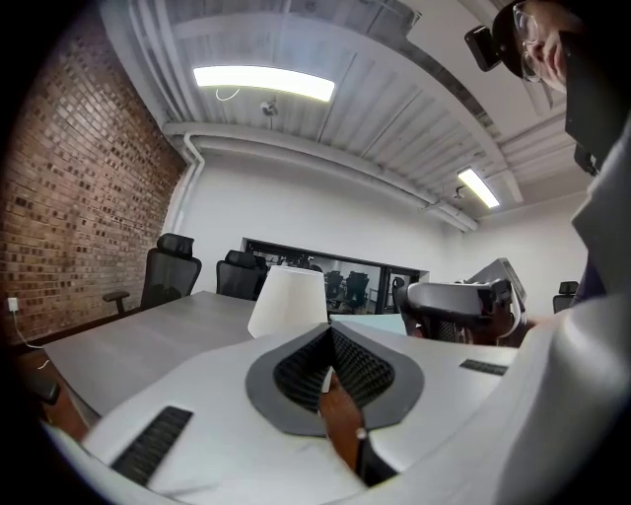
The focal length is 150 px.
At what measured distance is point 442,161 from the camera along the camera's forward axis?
176.2 cm

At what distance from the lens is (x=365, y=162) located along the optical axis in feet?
5.46

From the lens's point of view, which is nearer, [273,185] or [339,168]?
[339,168]

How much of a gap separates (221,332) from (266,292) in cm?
48.1

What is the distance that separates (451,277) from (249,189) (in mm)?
4210

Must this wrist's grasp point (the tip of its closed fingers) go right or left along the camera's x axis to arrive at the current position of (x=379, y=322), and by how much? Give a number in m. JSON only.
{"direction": "right", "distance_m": 0.401}

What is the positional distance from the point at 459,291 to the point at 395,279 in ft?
7.49

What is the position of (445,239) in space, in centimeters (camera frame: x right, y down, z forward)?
(283.1, -19.2, 306.3)

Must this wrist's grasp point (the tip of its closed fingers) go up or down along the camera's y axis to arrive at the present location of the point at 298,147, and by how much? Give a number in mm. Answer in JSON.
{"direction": "up", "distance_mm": 1190}

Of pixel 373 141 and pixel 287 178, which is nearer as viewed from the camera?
pixel 373 141

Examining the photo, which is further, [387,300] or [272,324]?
[387,300]

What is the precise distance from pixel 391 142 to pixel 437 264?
264.6 cm

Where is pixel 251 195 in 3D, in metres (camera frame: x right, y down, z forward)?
(-1.095, -0.741, 1.942)

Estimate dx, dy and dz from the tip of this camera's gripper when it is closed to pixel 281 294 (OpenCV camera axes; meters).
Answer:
(-0.110, 0.050, 0.199)

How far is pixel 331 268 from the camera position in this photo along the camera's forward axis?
2516 mm

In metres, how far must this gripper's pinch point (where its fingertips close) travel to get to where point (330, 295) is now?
2.48

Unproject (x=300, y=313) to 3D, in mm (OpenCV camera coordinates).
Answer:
(-60, 144, 305)

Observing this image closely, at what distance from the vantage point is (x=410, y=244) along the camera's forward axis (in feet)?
8.81

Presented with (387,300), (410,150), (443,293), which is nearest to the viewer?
(443,293)

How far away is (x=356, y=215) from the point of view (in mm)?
2399

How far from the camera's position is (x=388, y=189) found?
2028 millimetres

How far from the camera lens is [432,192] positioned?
6.614ft

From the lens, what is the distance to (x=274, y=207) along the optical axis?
202.5cm

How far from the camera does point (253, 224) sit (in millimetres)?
1907

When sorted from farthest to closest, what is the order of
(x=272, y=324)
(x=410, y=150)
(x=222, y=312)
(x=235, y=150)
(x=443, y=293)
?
(x=410, y=150), (x=235, y=150), (x=222, y=312), (x=272, y=324), (x=443, y=293)

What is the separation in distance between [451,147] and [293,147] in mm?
2111

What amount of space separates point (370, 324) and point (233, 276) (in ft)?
5.01
